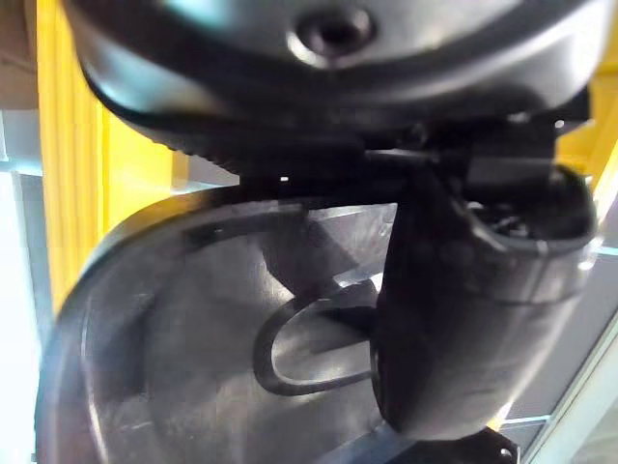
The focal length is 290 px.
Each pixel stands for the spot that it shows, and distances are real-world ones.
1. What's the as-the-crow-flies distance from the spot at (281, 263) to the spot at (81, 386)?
0.07 m
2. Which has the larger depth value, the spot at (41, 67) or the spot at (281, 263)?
The spot at (41, 67) is further away.
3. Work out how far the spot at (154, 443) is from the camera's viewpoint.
Somewhere near 0.10 m.
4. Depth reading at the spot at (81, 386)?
0.08 m or so.
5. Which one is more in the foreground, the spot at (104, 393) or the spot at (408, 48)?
The closer one is the spot at (408, 48).
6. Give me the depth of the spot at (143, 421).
The depth is 0.10 m.
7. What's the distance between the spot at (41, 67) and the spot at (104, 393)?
Around 0.28 m.
